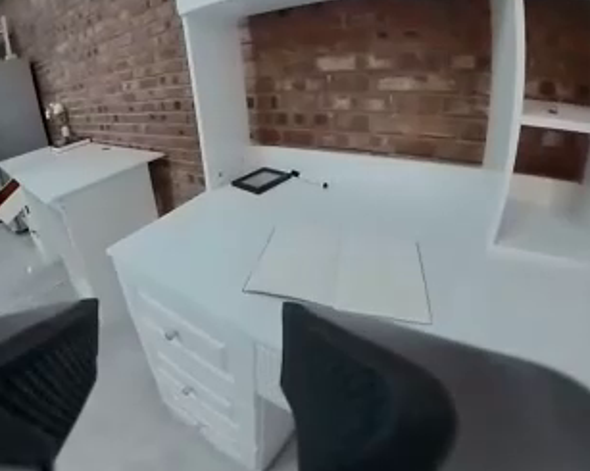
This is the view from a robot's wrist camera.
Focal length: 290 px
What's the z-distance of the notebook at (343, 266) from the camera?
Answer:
57.0 cm.
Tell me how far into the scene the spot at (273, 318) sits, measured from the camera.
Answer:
46.5 cm.
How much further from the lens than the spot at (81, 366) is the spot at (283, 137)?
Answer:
92.4 cm.
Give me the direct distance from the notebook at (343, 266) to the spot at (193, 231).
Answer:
33.7 cm.
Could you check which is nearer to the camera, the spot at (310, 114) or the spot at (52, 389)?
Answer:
The spot at (52, 389).
